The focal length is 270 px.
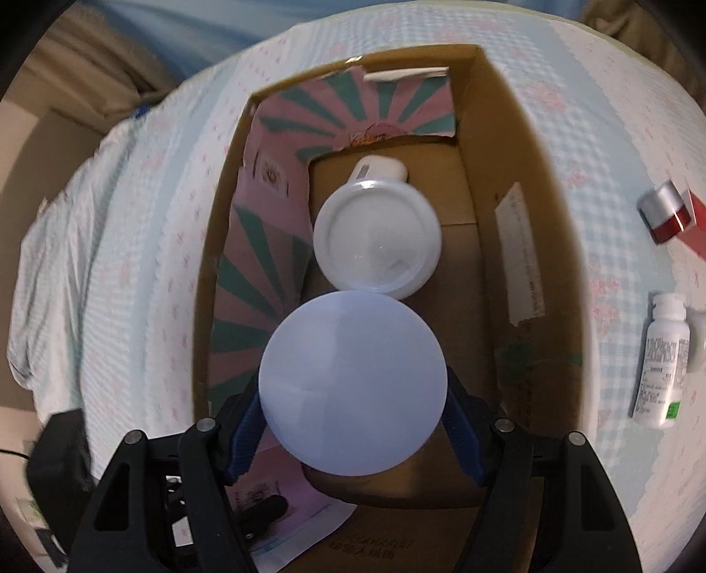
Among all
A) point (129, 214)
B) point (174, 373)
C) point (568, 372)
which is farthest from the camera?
point (129, 214)

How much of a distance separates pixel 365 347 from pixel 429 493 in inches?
5.94

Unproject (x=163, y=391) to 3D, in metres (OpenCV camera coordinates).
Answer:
(-0.229, 0.111, 0.256)

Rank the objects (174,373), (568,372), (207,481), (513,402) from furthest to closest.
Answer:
(174,373), (513,402), (568,372), (207,481)

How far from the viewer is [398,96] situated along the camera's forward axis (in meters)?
0.148

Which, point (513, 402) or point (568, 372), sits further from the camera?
point (513, 402)

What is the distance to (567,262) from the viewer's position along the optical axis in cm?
7.6

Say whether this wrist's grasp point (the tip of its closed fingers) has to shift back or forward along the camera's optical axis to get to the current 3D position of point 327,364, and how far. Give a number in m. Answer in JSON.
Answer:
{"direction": "back", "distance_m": 0.040}

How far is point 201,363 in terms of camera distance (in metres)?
0.120

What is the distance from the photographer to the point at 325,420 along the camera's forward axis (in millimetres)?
84

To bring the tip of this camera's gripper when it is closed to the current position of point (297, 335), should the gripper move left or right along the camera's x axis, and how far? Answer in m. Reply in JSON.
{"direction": "left", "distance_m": 0.021}

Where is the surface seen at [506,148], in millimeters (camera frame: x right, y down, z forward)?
(80, -78, 107)

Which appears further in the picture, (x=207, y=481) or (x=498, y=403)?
(x=498, y=403)

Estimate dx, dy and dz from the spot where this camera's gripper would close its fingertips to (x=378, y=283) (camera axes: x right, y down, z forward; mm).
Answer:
(12, -45, 10)

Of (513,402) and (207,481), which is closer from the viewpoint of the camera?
(207,481)

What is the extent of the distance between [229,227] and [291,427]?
10.8 centimetres

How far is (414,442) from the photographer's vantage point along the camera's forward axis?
7.8 centimetres

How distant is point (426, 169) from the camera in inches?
7.65

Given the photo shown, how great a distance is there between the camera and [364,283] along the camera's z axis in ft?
0.461

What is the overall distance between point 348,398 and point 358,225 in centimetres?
9.0

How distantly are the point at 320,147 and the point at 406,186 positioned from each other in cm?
12.1

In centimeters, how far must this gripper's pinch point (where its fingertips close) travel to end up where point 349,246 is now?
6.6

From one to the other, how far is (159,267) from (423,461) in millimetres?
370

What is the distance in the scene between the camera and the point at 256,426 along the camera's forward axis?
0.278 ft

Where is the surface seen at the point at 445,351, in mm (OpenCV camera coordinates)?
(62, 35, 172)

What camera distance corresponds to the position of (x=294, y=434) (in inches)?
3.31

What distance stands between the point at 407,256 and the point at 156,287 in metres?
0.323
